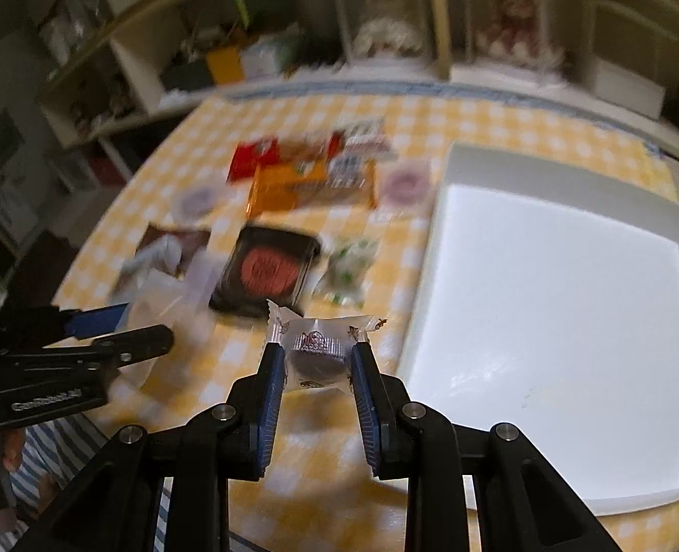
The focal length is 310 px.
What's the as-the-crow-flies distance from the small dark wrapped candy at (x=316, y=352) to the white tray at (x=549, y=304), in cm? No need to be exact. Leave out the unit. 19
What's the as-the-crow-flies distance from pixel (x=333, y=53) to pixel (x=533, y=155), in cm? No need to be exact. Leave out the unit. 48
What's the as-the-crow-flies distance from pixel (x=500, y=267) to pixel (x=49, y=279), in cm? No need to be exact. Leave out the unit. 75
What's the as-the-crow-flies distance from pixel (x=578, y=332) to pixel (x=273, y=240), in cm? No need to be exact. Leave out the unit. 25
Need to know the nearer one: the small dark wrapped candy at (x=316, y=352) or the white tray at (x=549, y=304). small dark wrapped candy
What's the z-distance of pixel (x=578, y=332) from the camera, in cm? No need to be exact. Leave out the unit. 18
